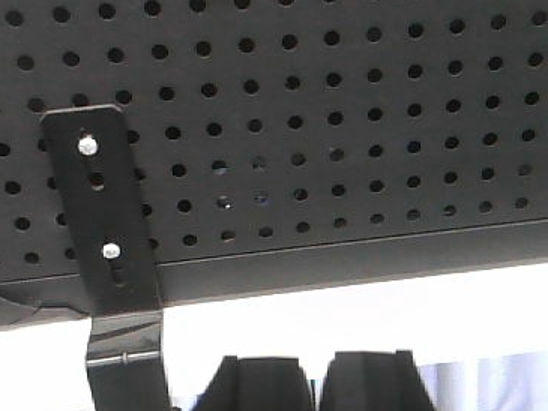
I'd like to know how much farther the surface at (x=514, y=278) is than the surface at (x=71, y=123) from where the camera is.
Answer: 1.7 in more distance.
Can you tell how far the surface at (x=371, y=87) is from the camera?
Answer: It's roughly 11.2 in from the lens.
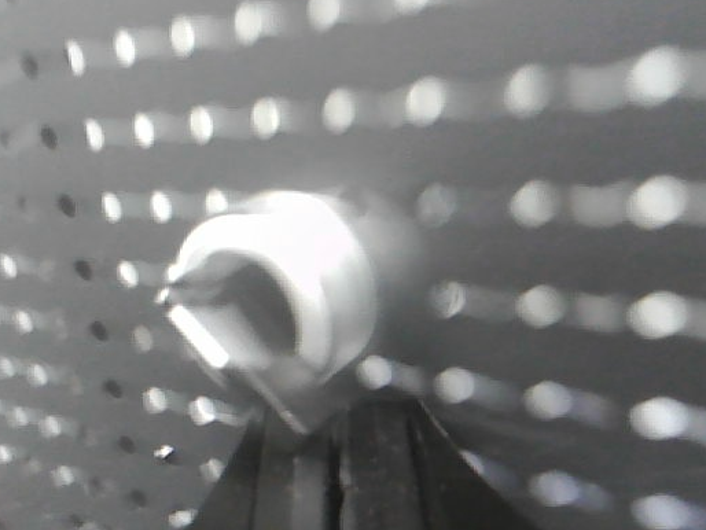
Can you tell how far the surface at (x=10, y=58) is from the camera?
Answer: It's roughly 6.7 in from the lens.
